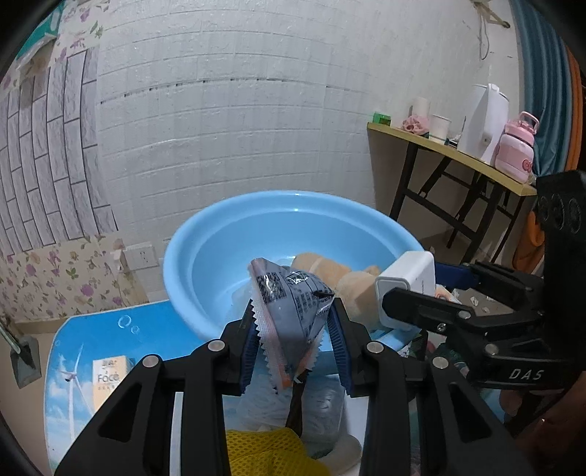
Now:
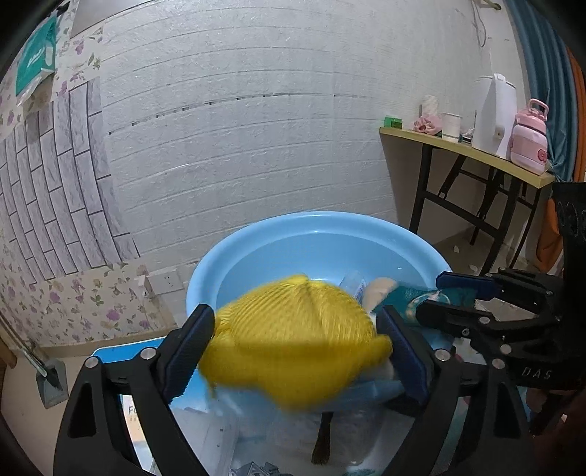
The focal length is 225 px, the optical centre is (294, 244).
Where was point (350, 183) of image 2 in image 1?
[332, 173]
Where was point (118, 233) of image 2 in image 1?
[98, 204]
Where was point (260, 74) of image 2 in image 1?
[257, 58]
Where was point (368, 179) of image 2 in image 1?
[351, 172]
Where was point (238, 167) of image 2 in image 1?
[224, 146]
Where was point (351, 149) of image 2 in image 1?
[336, 140]
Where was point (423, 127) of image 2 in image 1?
[411, 127]
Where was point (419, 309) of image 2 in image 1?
moved
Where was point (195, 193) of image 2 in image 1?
[179, 169]
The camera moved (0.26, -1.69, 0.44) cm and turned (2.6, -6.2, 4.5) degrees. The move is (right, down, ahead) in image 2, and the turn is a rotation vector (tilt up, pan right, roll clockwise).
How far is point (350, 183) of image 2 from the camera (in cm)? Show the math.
Same point in image 1: (332, 173)
Lens distortion: small
Corrected for the turn = (332, 173) rotated by (-2.6, 6.2, -4.5) degrees = (351, 179)
Disparity in y = 179 − 183 = -4 px, too small to triangulate
Estimated depth ≈ 77.4 cm
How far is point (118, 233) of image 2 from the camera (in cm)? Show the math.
Same point in image 1: (98, 204)
Lens distortion: too large to triangulate
Estimated depth ≈ 54.2 cm
